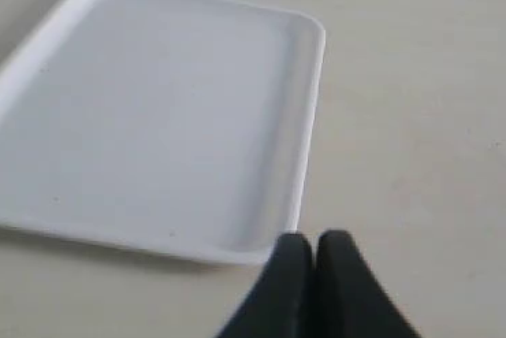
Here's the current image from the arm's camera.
- Should the end effector go left or right so it's aligned with the tray at <133, 115>?
= left
- What's the forward offset of the tray at <133, 115> from the fingertips along the tool axis in mm? Leave out the unit.
= 285
